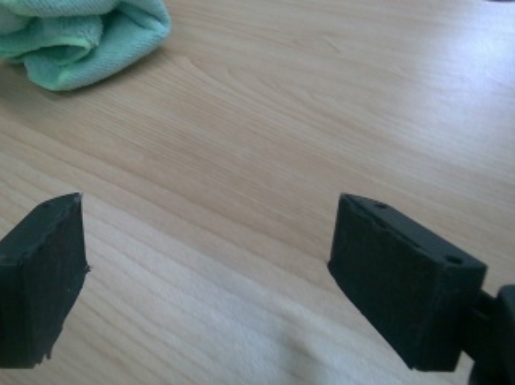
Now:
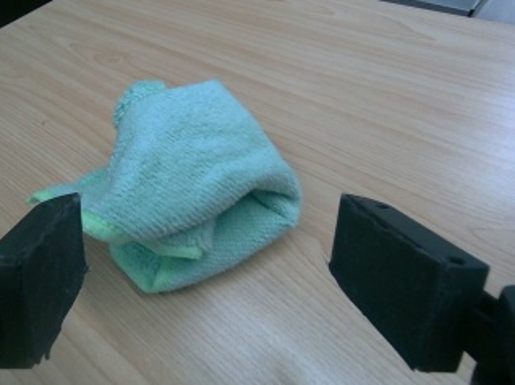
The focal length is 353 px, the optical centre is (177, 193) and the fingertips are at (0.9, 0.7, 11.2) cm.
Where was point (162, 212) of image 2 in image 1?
out of view
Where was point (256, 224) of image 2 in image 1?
[133, 34]
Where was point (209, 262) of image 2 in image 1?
[100, 60]
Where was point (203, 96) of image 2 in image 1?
out of view
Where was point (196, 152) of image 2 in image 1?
out of view
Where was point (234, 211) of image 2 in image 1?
[113, 24]
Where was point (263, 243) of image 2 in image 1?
[141, 49]
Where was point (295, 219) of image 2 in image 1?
[165, 32]
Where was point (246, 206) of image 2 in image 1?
[122, 22]
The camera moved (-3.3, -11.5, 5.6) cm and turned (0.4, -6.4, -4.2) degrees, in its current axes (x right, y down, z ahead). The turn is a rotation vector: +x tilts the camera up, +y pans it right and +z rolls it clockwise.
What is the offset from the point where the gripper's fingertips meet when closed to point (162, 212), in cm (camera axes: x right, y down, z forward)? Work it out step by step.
Same point in image 1: out of view, so can't triangulate
Depth ≈ 13.6 cm
Right of the camera = (x − centre x) × depth ÷ focal length = (162 − 177) × 13.6 ÷ 353 = -0.6 cm
Down from the camera = (y − centre y) × depth ÷ focal length = (212 − 193) × 13.6 ÷ 353 = 0.7 cm
Offset = (right, down, depth) − fingertips = (-0.6, 0.7, 13.6) − (0.9, 0.7, 11.2) = (-1.5, 0.0, 2.4) cm
Between the fingers? no
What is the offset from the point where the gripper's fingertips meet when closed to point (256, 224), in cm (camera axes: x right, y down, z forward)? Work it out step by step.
Same point in image 1: (133, 34)
Lens distortion: small
With the camera's turn undone = (133, 34) rotated by (-0.4, 6.4, 4.2) degrees = (184, 37)
Shift in y = 37 − 224 = -187 px
Pixels from centre = 37 − 193 = -156 px
Depth = (focal length × move down − pixels from centre × move ahead) ÷ shift = (353 × (-11.5) − (-156) × 5.6) ÷ (-187) = (-4059.5 − (-873.6)) ÷ (-187) = -3185.9 ÷ (-187) = 17.0 cm
Right of the camera = (x − centre x) × depth ÷ focal length = (256 − 177) × 17.0 ÷ 353 = 3.8 cm
Down from the camera = (y − centre y) × depth ÷ focal length = (224 − 193) × 17.0 ÷ 353 = 1.5 cm
Offset = (right, down, depth) − fingertips = (3.8, 1.5, 17.0) − (0.9, 0.7, 11.2) = (2.9, 0.8, 5.8) cm
Between the fingers? no
